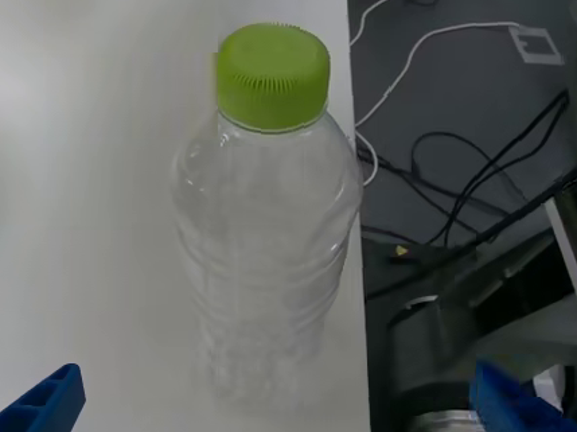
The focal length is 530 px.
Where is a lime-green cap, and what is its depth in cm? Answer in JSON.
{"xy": [256, 77], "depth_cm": 13.3}
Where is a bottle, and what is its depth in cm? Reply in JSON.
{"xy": [265, 211], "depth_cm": 15.8}
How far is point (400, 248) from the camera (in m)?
1.018
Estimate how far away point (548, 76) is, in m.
1.741
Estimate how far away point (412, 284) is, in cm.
92.6
